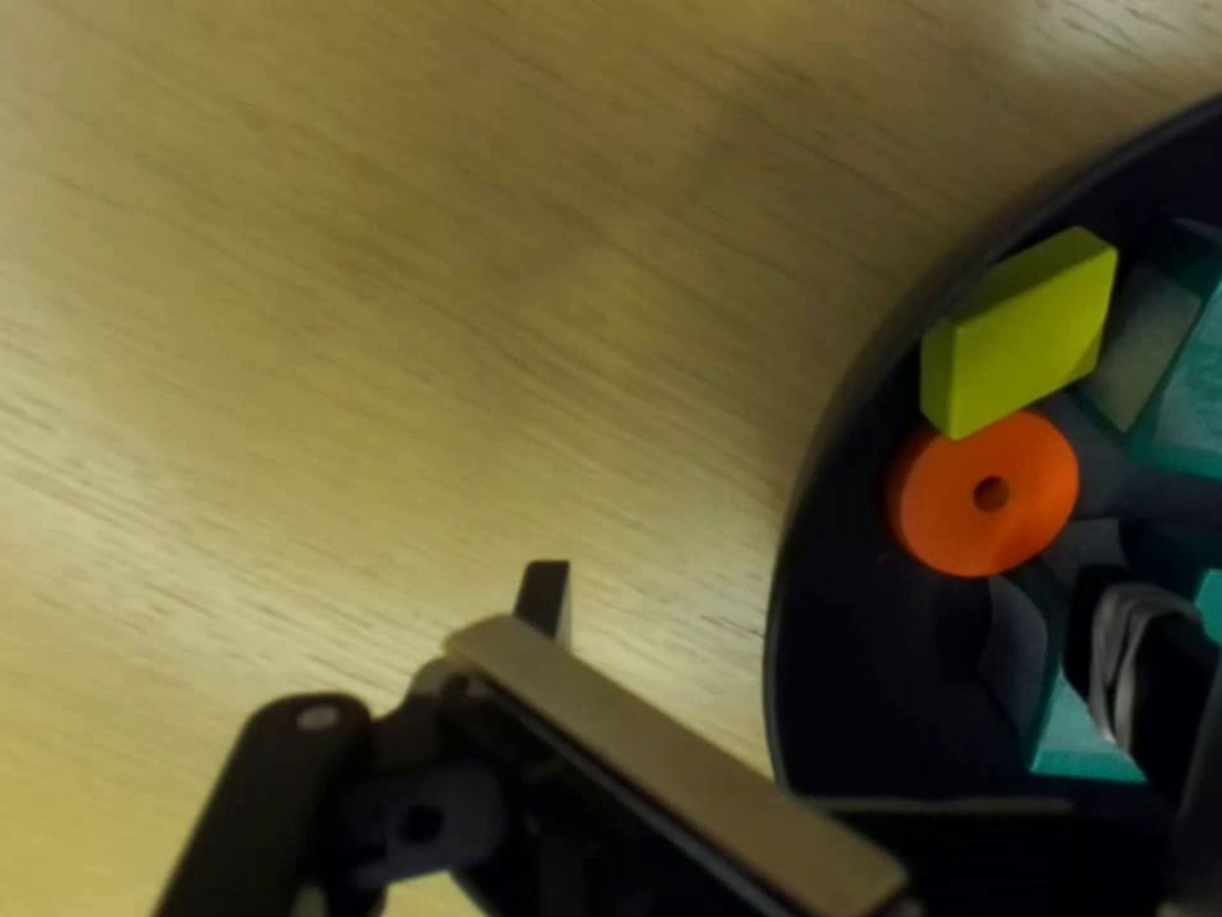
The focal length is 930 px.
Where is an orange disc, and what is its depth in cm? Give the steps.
Location: (984, 488)
Opposite edges: (890, 517), (1078, 477)
Size in pixels = sqrt((1078 - 890)^2 + (517 - 477)^2) = 192 px
Actual size: about 3.7 cm
Distance = focal length * actual size / size in pixels = 930 * 3.7 / 192 = 17.9 cm
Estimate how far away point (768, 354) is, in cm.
18.6
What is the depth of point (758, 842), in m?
0.080
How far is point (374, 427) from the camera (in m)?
0.195
